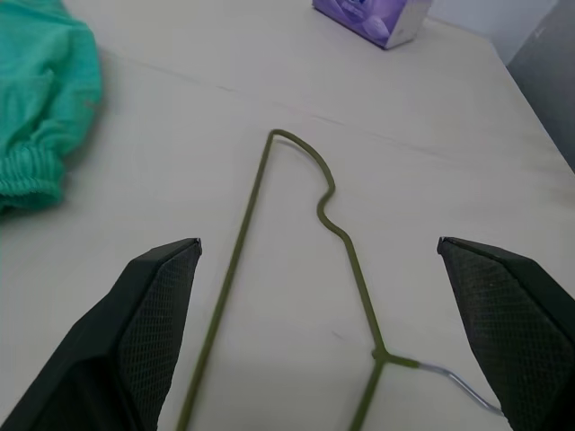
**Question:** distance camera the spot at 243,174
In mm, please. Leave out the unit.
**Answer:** 232

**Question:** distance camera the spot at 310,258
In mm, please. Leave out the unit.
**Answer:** 202

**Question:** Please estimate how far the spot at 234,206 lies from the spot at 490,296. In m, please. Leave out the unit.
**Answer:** 0.155

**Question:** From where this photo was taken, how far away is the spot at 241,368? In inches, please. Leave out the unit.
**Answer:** 6.0

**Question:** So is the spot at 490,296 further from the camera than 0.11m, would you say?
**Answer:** no

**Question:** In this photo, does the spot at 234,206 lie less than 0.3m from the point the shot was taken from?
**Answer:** yes

